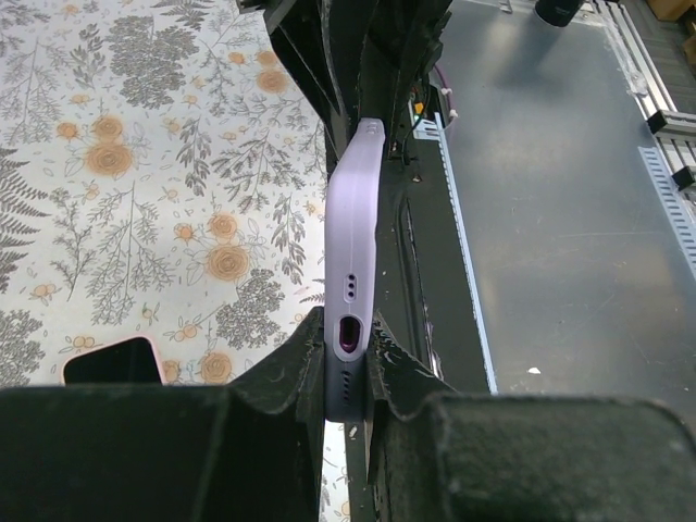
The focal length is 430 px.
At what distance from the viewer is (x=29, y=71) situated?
18.40 inches

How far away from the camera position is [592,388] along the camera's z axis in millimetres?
459

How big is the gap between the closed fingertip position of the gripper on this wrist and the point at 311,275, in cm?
29.6

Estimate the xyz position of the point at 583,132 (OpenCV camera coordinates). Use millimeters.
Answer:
(355, -202, 638)

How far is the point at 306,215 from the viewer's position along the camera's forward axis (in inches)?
18.53

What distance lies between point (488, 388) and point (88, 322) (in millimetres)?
386

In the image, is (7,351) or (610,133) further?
(610,133)

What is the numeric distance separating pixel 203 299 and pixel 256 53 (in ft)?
1.136

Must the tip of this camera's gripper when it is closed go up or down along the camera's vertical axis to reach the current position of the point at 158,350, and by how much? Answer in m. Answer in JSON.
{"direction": "down", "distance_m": 0.058}

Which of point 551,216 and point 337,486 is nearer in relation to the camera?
point 337,486

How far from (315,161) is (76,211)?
0.256 metres

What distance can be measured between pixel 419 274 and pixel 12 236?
40.0 cm

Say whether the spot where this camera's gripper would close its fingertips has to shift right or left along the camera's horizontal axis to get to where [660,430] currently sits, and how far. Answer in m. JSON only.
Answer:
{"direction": "right", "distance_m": 0.026}

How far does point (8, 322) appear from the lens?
360 millimetres

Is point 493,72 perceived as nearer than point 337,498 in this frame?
No

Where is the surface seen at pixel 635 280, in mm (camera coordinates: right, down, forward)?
(367, 19, 538)

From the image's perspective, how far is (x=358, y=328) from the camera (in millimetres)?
107

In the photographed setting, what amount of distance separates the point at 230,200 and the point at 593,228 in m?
0.464

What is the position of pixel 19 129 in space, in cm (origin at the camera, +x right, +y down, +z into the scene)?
(-34.3, -14.0, 43.6)

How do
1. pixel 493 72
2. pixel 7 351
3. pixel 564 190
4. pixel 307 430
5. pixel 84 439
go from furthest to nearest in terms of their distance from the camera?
pixel 493 72
pixel 564 190
pixel 7 351
pixel 307 430
pixel 84 439

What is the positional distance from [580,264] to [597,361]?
0.400 feet

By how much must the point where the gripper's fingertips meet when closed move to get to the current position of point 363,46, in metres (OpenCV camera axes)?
(0.008, -0.108, 0.021)

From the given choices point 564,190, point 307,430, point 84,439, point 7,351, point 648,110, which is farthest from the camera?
point 648,110

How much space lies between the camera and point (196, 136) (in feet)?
1.579

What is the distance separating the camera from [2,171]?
1.356 feet

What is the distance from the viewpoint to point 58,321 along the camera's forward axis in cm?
36.9

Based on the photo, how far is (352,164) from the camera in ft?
0.344
